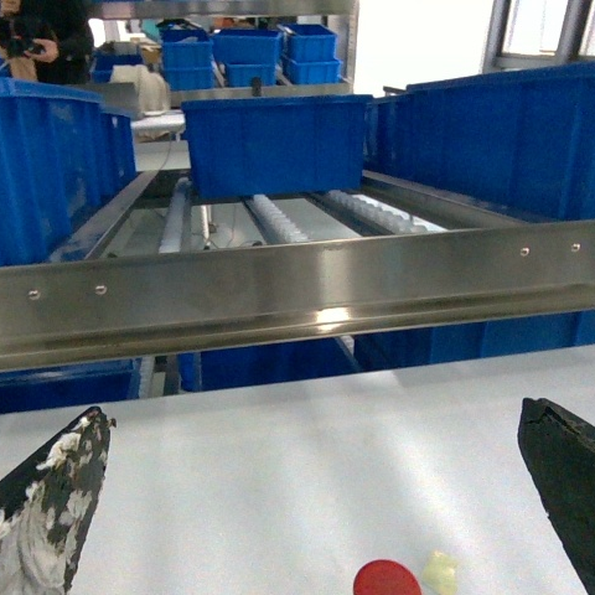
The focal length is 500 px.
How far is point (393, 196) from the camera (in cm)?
85.2
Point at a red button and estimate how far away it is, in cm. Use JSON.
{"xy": [383, 570], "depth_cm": 28.5}
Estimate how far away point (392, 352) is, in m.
1.034
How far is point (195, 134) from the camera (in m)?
0.887
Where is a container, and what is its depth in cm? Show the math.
Position in the image: (273, 145)
Endpoints: (189, 150), (363, 141)
Apparent span = √((363 - 189)² + (150 - 141)²) = 174 px
Actual span ≈ 32.0 cm
Distance = focal length · actual span / apparent span = 500 · 32.0 / 174 = 92.0 cm
